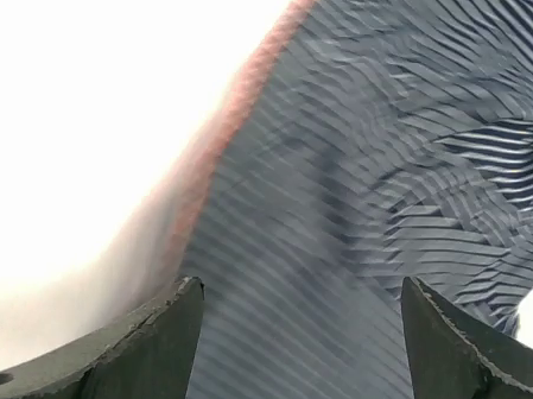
Operator: Does the end effector need a leftward or rightward shift to align with the cloth near <417, 158>?
Robot: right
Operator: What's the depth to the cloth near <417, 158>, in cm? No need to be exact.
Robot: 26 centimeters
